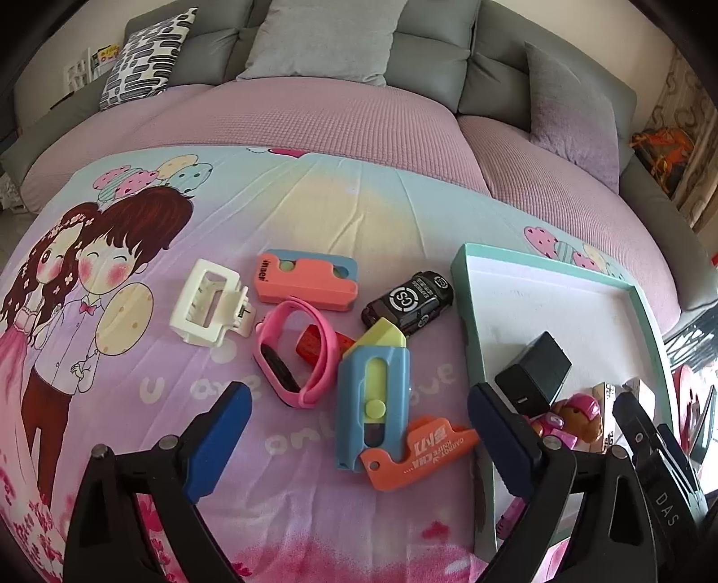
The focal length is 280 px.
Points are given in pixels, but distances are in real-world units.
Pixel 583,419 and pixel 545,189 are four hundred twenty-three millimetres apart.
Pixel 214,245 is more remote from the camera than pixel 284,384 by fifty-six millimetres.
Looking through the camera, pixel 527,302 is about two hundred sixteen millimetres away.
